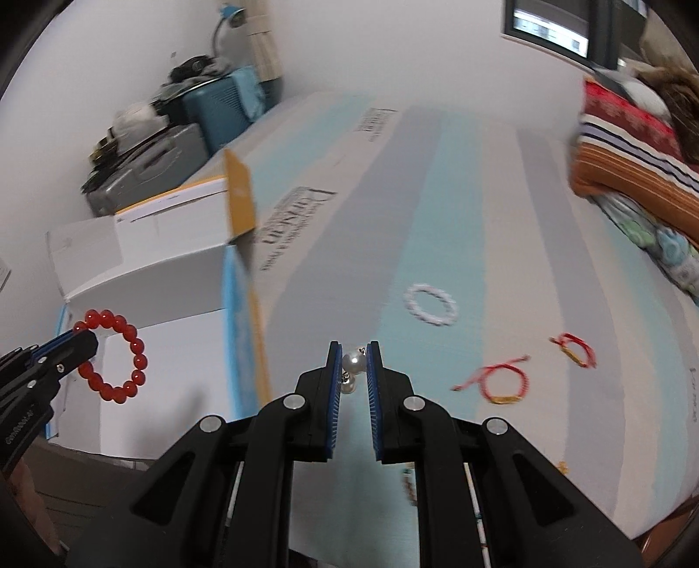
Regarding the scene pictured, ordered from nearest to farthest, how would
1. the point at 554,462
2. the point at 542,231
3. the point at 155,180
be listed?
the point at 554,462, the point at 542,231, the point at 155,180

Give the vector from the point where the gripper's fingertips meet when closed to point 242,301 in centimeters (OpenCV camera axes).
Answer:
(-13.4, -1.7, 16.2)

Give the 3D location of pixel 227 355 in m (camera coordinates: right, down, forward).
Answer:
(-0.114, 0.062, 0.210)

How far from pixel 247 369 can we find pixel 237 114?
3.489 ft

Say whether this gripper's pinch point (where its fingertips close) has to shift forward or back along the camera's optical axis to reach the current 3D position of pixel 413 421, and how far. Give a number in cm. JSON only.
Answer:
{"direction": "back", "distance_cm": 5.9}

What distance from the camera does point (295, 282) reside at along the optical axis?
409 mm

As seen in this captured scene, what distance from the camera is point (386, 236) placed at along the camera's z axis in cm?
47.5

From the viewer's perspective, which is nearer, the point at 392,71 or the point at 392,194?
the point at 392,194

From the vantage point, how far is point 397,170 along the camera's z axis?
2.087 ft

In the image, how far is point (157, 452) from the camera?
0.766 ft

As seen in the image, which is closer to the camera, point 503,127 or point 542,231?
point 542,231

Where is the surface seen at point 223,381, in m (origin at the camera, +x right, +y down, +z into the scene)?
(-0.176, 0.127, 0.306)

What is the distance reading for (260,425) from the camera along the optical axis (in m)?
0.063

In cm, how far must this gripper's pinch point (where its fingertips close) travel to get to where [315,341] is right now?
22.8

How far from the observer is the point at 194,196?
450mm

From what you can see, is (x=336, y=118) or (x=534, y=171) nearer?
(x=534, y=171)

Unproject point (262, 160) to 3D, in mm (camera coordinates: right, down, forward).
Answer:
(-279, -366, 695)

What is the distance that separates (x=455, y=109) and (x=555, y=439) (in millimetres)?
1154

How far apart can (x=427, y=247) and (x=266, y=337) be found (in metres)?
0.302

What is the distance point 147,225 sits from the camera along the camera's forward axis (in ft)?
1.432

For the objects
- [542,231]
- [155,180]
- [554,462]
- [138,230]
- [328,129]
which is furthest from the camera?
[328,129]

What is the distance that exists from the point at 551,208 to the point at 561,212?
0.035 meters

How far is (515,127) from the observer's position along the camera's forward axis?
0.816 meters

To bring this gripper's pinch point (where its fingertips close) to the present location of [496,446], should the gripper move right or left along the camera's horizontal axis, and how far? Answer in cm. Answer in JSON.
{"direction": "right", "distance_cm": 3.5}

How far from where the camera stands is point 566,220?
0.530 metres

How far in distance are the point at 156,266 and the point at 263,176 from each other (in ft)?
1.467

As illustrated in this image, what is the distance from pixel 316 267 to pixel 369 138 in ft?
1.850
